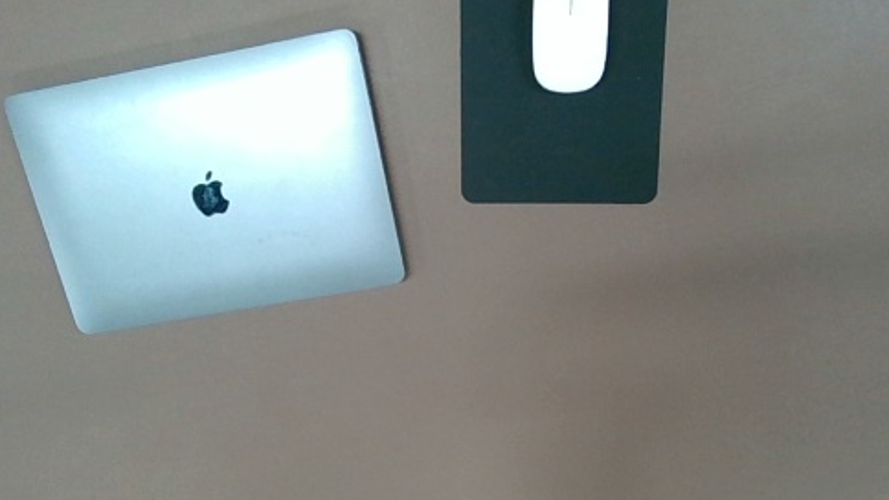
Is the silver laptop too broad to fit between fingers with a 10 cm opening?
1: Yes
2: No
Answer: 1
Which horizontal direction must the silver laptop itself travel to be centred in the picture?
1: right
2: left
Answer: 1
